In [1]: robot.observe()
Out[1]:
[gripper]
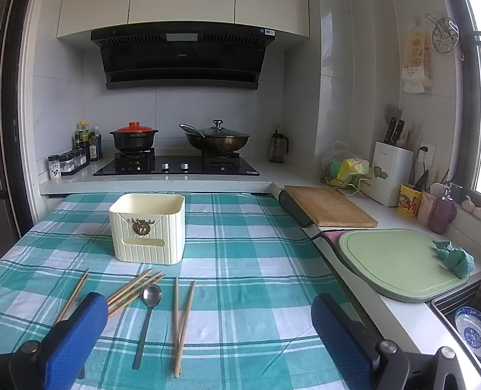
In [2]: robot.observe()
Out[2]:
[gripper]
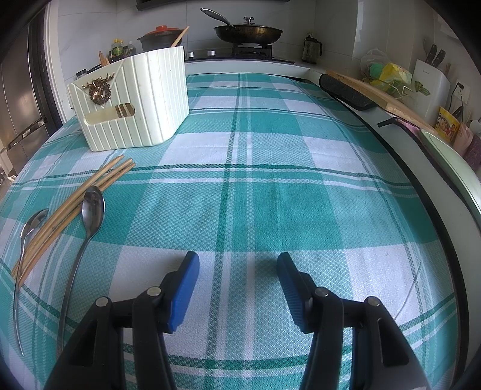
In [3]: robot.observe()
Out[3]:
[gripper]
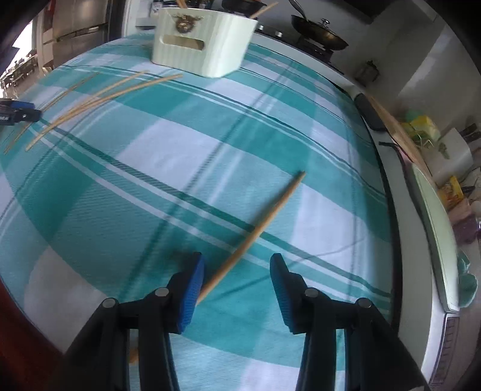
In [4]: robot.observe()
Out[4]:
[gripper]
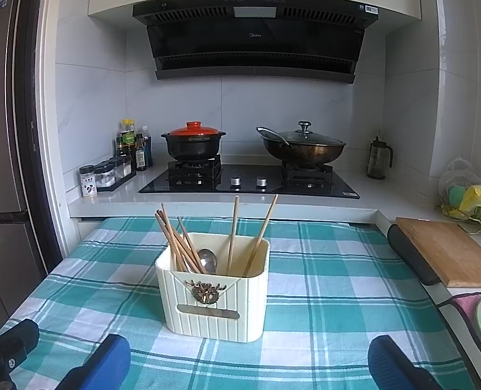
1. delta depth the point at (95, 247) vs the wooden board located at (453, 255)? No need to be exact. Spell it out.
Eight inches.
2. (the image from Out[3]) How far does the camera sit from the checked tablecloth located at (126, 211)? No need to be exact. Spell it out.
Five inches.
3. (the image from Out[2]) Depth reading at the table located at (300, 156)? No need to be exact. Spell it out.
Eight inches.
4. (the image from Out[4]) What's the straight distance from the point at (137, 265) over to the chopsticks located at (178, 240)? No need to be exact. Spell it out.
Eight inches.
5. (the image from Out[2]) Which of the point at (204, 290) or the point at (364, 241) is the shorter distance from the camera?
The point at (204, 290).
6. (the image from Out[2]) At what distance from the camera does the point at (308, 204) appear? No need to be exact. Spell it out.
Six inches.
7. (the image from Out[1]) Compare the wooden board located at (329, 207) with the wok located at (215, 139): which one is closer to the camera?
The wooden board.
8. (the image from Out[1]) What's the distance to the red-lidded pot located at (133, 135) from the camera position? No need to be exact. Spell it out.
Forty-two inches.
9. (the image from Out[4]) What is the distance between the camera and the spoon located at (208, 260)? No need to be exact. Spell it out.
Nineteen inches.
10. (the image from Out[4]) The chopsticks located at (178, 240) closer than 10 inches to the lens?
No.
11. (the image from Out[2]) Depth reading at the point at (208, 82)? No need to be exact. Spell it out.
Eighteen inches.
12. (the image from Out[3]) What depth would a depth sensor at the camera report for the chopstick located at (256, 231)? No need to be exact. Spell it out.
Six inches.
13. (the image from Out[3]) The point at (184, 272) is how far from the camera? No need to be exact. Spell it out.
Four inches.
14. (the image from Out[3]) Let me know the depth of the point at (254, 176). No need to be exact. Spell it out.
Seven inches.
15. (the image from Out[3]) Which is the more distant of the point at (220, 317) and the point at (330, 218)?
The point at (330, 218).
